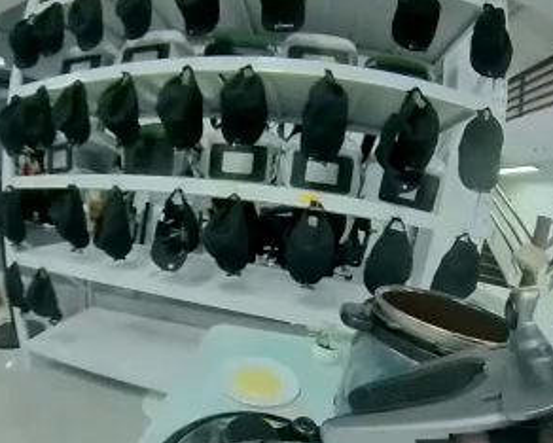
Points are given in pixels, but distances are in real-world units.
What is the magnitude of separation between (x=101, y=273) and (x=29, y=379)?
84.1 cm

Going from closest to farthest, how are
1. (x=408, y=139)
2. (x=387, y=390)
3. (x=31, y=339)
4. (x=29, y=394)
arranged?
(x=387, y=390) → (x=408, y=139) → (x=29, y=394) → (x=31, y=339)

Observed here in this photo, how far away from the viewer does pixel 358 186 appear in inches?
44.69

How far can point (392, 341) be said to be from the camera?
300 mm

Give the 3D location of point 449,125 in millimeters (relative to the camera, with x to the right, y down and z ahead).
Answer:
(700, -420, 1118)

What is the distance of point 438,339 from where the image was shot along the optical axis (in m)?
0.272

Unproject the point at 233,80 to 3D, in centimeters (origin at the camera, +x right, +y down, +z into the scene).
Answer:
(-12.4, -43.6, 87.6)

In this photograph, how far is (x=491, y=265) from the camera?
3.628m

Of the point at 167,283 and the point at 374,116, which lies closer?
the point at 167,283

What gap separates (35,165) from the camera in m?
1.174

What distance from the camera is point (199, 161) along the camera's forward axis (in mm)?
1196

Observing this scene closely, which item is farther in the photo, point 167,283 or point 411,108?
point 167,283

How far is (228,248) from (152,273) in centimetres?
41.9

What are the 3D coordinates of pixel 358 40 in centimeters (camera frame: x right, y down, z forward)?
(41.1, -93.0, 140.5)

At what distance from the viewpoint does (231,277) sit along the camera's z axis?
3.972ft

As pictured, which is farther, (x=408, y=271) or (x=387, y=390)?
(x=408, y=271)

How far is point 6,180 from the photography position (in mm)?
1065

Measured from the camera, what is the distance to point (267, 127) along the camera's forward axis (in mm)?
1575

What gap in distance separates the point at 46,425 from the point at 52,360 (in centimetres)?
53.0

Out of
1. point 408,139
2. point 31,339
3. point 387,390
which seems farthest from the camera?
point 31,339

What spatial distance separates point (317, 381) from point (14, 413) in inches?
55.98

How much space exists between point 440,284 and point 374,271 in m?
0.235

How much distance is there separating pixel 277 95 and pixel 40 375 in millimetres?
1813
